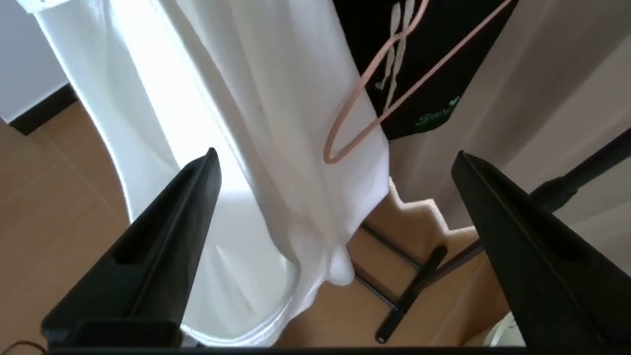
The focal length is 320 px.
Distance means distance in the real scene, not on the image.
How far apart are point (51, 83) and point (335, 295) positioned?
145.0cm

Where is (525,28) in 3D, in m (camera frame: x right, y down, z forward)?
(0.357, -0.249, 0.538)

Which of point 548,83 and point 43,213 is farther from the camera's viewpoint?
point 43,213

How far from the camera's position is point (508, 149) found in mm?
750

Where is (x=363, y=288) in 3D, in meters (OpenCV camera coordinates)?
(0.175, 0.394, 1.124)

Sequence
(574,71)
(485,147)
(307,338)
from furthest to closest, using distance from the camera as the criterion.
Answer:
(307,338)
(485,147)
(574,71)

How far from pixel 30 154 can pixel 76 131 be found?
18.6 centimetres

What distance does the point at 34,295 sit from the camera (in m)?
1.073

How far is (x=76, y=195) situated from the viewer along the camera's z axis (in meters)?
1.230

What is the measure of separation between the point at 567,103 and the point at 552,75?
0.060 metres

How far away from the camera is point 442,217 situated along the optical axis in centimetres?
121.5

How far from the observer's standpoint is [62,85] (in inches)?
54.59

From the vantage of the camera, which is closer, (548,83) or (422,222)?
(548,83)

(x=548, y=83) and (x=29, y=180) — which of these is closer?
(x=548, y=83)

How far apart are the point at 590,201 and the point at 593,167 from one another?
471mm

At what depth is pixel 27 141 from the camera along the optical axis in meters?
1.319

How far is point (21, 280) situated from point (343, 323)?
3.646ft

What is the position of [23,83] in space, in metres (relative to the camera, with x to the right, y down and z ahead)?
(-1.159, -0.369, 1.273)

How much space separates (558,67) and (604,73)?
64 mm

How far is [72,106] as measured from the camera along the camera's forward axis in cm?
141.3

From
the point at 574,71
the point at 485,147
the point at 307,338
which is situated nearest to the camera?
the point at 574,71

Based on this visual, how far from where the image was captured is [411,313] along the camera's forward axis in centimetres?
108.2

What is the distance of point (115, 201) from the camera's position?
1.237m
